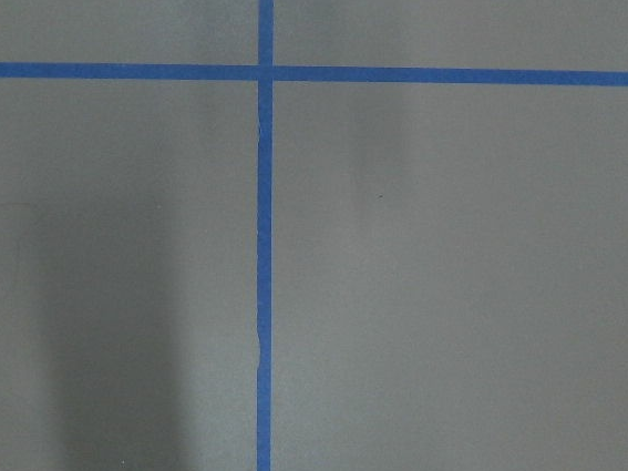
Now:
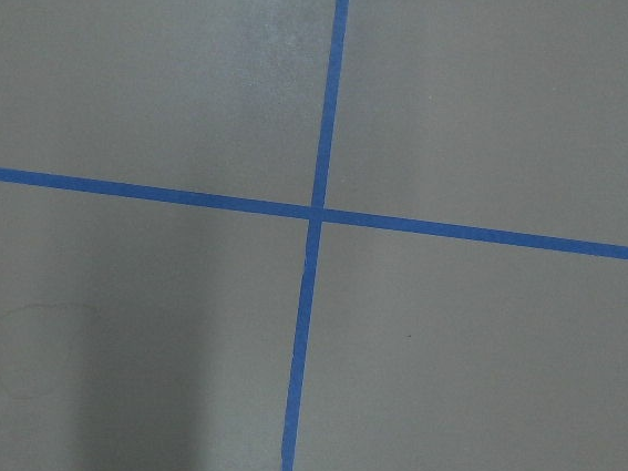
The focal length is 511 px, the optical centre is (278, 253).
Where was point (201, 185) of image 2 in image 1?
[133, 55]
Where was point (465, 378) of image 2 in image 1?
[445, 234]
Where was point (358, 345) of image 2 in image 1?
[326, 212]
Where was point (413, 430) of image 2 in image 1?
[394, 295]
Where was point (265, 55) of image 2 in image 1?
out of view
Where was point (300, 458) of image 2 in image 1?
[278, 336]
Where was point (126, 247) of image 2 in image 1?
[61, 135]
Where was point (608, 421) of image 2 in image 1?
[600, 263]
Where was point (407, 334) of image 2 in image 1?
[378, 194]
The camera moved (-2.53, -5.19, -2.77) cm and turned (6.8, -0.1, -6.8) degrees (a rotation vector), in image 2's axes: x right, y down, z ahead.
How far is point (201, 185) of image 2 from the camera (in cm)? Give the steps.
Match in image 1: (133, 55)
Lens distortion: small
With the camera's turn undone = (133, 55) rotated by (-6.8, 0.1, 6.8) degrees = (160, 107)
Disparity in y = 107 - 185 = -78 px
Pixels from centre = 107 - 253 = -146 px
Depth = (focal length * move down - pixels from centre * move ahead) / disparity = (511 * (-5.19) - (-146) * (-2.77)) / (-78) = (-2652.09 - 404.42) / (-78) = -3056.51 / (-78) = 39.2 cm
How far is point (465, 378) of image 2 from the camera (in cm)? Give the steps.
Match in image 1: (445, 234)
Lens distortion: small
With the camera's turn undone = (445, 234) rotated by (-6.8, 0.1, 6.8) degrees = (444, 315)
Disparity in y = 315 - 378 = -63 px
Pixels from centre = 315 - 253 = 62 px
Depth = (focal length * move down - pixels from centre * move ahead) / disparity = (511 * (-5.19) - 62 * (-2.77)) / (-63) = (-2652.09 - (-171.74)) / (-63) = -2480.35 / (-63) = 39.4 cm
